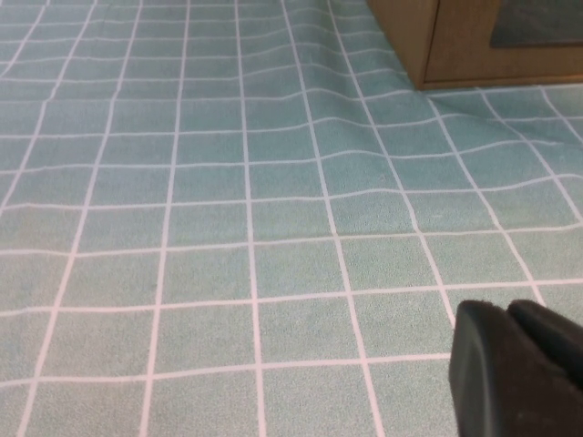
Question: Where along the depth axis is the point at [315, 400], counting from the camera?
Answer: ~128 mm.

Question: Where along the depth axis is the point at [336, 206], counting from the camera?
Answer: ~183 mm.

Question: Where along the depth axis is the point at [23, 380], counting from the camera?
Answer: ~132 mm.

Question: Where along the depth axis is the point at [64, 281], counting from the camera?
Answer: ~155 mm.

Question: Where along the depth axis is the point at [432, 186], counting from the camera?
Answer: ~192 mm.

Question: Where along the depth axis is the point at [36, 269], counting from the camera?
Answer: ~158 mm.

